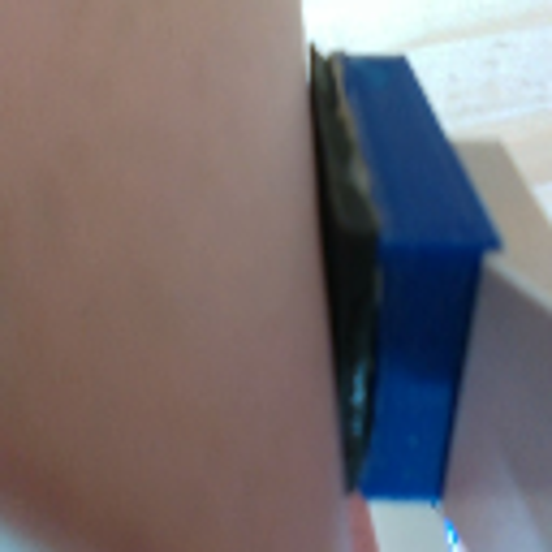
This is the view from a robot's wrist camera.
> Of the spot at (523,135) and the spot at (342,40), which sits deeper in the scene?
It would be the spot at (523,135).
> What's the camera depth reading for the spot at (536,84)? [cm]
That's 25.6 centimeters.
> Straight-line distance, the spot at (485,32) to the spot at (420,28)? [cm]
I'd say 3.1 centimeters.
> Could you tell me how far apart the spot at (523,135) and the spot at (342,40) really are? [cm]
About 10.6 centimeters apart.
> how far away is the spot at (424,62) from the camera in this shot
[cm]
About 24.2 centimeters from the camera.
